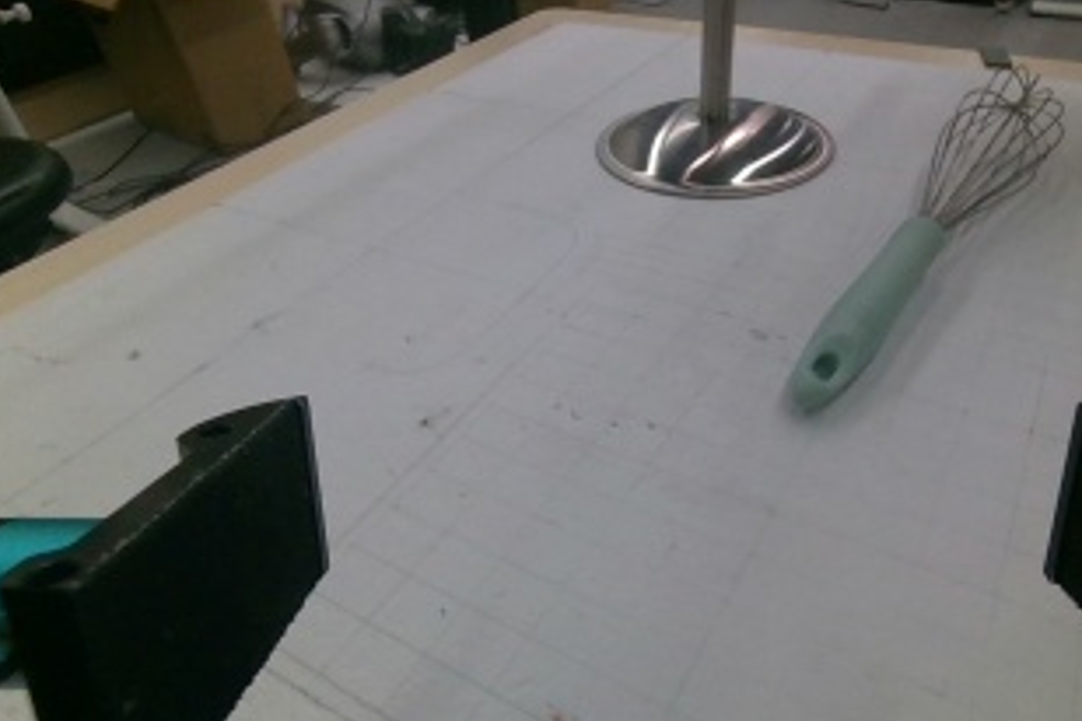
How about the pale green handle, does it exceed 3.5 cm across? no
